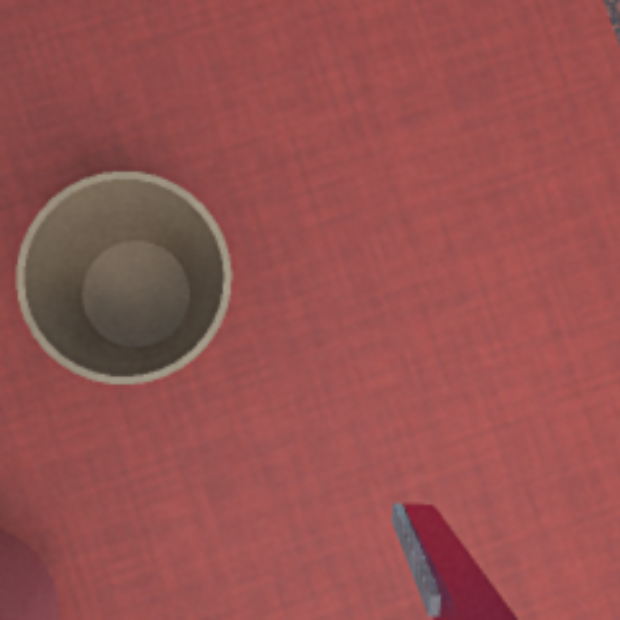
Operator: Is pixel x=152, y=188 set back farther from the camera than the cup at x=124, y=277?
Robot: No
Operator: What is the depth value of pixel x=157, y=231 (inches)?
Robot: 13.9 inches
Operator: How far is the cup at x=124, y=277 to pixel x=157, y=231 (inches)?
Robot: 1.3 inches
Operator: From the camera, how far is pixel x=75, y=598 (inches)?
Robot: 14.1 inches
